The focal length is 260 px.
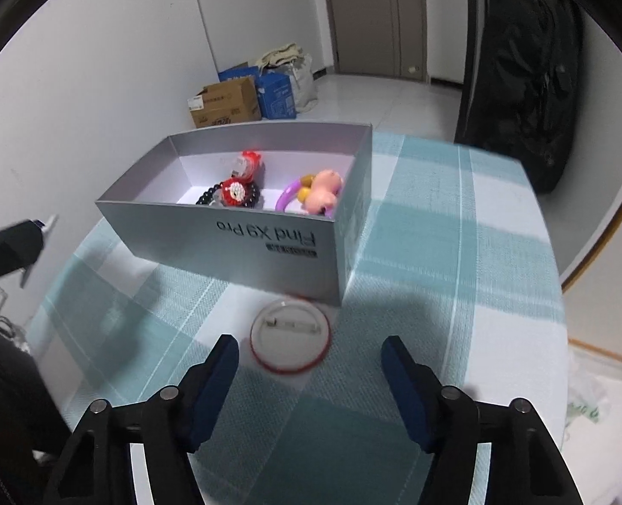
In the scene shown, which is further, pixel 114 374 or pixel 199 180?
pixel 199 180

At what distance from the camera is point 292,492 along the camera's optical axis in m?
0.077

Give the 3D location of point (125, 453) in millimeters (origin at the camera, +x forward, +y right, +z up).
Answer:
(47, -57, -60)

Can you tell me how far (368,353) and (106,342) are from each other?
0.173m

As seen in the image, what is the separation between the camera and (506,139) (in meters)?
0.297

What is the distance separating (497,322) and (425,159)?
0.168 meters

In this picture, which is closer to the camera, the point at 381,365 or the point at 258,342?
the point at 381,365

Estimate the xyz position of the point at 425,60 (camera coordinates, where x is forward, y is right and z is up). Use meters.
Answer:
(1.611, 0.941, 1.618)

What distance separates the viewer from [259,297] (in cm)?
14.8

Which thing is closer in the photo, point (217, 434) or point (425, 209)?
point (217, 434)

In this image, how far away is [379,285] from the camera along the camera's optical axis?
0.143 meters

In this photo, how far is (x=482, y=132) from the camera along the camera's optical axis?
34.4 centimetres

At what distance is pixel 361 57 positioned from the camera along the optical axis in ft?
6.034

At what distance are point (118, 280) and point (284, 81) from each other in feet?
4.268

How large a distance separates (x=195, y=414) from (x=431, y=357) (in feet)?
0.345

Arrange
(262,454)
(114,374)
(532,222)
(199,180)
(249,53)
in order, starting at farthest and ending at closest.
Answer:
(249,53) → (199,180) → (532,222) → (114,374) → (262,454)

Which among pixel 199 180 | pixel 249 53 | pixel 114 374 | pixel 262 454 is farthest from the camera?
pixel 249 53

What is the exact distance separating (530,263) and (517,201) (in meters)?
0.071

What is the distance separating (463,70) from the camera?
1.512 m

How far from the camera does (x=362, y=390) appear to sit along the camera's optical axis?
106mm

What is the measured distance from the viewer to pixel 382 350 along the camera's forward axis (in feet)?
0.350

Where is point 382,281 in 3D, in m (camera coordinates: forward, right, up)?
(0.144, 0.040, -0.016)

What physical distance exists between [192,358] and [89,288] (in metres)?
0.141
